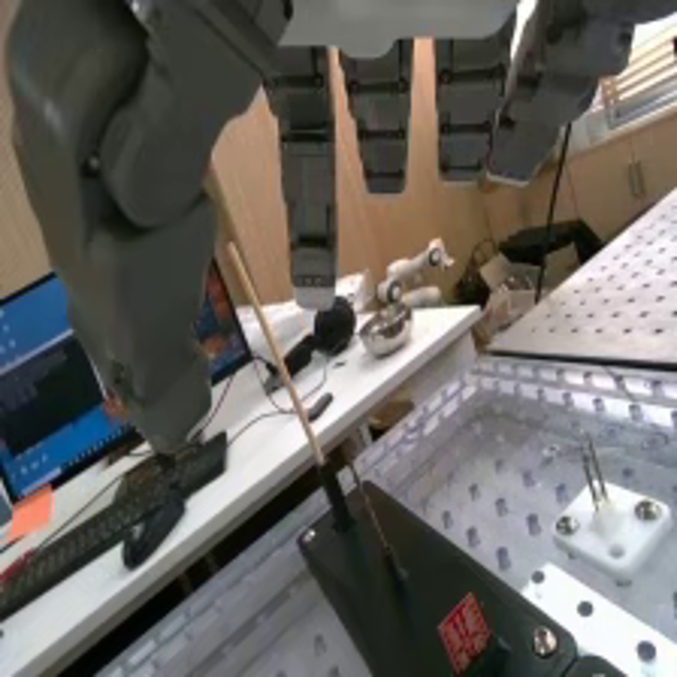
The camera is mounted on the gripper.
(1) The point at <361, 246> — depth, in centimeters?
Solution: 278.3cm from the camera.
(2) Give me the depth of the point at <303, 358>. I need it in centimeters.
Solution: Depth: 99.9cm.
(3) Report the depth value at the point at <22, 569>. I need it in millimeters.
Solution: Somewhere near 788mm.
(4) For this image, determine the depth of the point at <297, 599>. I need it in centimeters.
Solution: 27.8cm from the camera.
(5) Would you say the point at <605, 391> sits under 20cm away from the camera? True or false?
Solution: false
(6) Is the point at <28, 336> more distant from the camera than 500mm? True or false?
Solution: true
